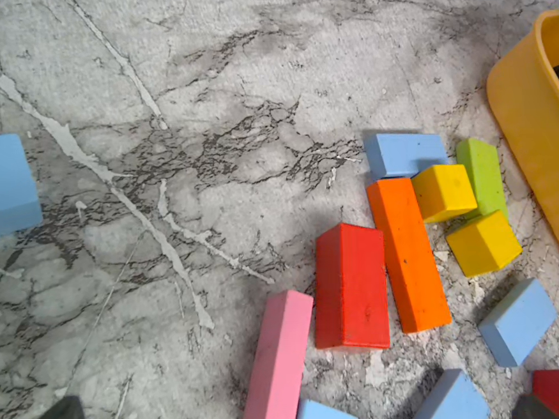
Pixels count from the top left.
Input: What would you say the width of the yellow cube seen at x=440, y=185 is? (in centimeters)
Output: 3.5 centimeters
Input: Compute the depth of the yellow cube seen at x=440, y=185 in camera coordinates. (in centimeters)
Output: 27.0 centimeters
